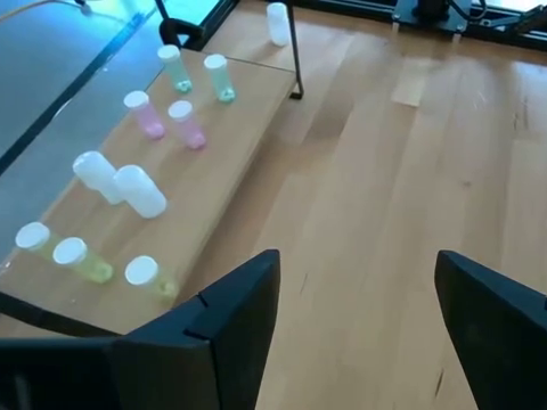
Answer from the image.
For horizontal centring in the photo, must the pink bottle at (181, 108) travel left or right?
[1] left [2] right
[2] right
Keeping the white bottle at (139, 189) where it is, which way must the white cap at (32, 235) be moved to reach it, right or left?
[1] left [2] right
[2] right
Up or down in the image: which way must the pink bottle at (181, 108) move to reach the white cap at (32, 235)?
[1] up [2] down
[2] down
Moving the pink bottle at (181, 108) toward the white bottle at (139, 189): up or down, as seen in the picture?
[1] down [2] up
[1] down
